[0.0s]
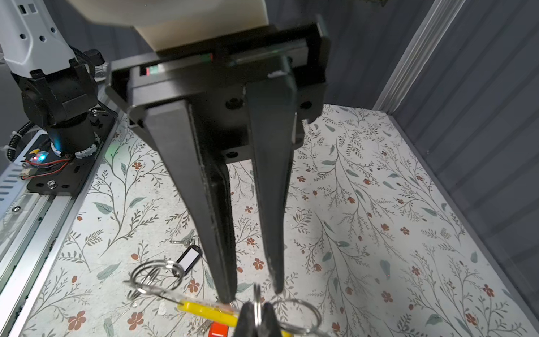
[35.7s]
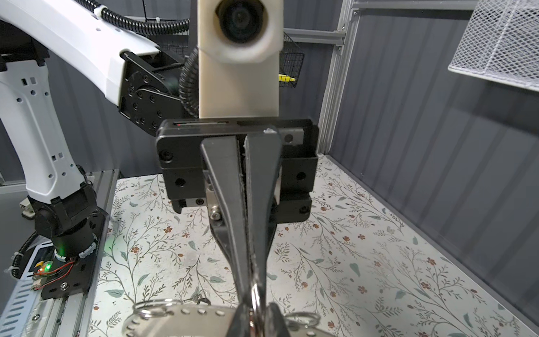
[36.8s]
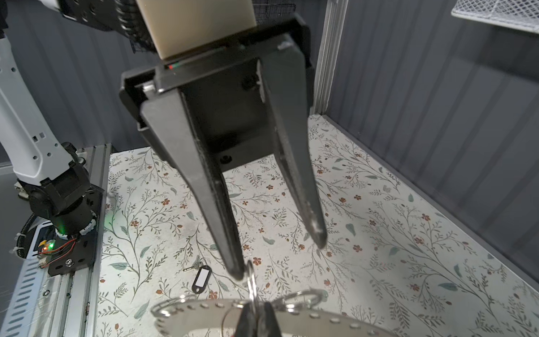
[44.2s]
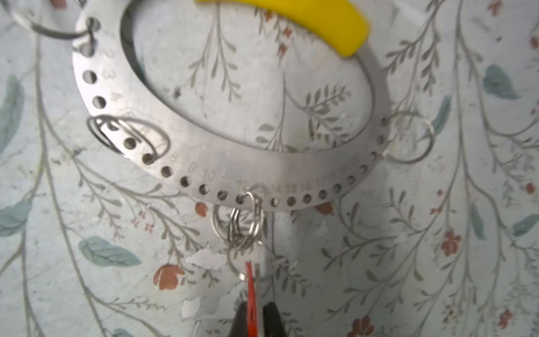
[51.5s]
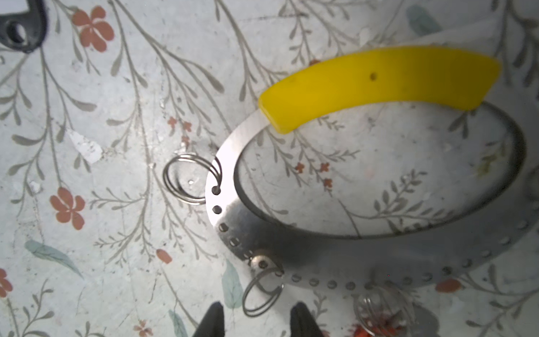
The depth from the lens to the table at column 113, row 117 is four inches.
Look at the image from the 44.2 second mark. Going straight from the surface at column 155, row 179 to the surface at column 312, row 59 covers three inches.
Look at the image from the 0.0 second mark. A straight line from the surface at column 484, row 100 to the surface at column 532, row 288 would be fourteen inches long.
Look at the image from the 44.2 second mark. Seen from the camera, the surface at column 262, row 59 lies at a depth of four inches.
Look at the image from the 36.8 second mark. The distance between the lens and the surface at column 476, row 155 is twenty-one inches.
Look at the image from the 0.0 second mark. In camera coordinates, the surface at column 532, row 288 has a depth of seventeen inches.
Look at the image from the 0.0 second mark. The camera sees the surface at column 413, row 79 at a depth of twenty-nine inches.
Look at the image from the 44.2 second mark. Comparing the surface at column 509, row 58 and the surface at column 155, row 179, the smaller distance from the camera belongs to the surface at column 155, row 179.
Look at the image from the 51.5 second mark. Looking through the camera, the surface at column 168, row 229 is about four inches away.
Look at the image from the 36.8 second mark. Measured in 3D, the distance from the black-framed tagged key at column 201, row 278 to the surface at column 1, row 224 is eighteen inches.
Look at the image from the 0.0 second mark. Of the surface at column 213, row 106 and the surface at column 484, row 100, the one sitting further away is the surface at column 484, row 100.
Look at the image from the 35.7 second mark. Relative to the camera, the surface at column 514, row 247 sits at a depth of nineteen inches.
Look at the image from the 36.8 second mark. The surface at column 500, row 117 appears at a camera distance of nineteen inches.
